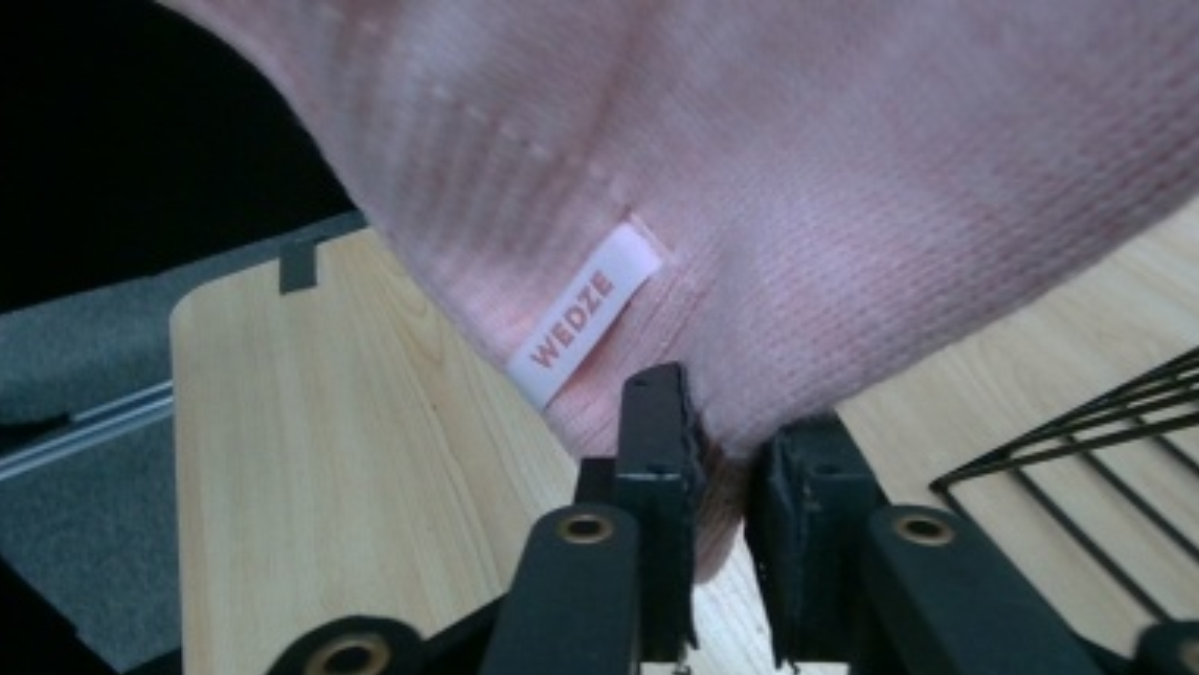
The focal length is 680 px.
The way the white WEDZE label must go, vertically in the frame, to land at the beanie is up.
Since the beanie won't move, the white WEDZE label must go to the right in the image to meet it.
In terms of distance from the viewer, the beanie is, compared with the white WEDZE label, closer.
